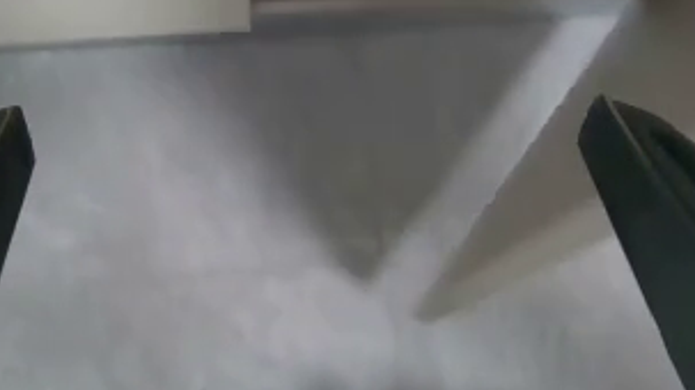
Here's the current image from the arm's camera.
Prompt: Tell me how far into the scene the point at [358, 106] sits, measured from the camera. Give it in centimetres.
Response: 74.5

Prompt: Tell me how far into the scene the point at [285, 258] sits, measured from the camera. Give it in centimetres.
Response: 70.7

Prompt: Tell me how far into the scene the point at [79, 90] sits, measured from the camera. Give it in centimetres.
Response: 71.0

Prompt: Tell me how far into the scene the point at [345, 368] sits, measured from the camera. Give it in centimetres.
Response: 69.0

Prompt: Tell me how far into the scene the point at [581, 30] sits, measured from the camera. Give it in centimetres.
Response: 78.4

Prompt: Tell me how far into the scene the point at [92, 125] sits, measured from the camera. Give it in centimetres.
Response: 70.7

